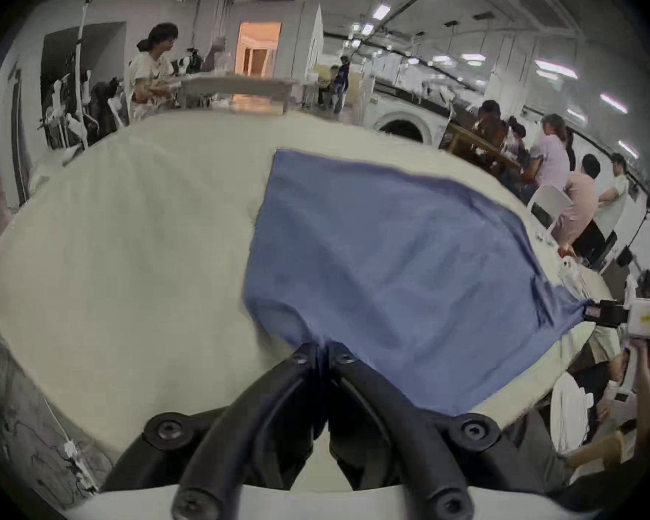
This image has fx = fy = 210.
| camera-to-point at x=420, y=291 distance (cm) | 22.7 |
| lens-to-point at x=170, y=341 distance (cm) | 14.2 |
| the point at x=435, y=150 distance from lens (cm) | 98.1 |
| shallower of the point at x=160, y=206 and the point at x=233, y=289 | point at x=233, y=289 |
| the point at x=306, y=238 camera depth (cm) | 24.5 |
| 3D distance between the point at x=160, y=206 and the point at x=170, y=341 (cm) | 20.2 |
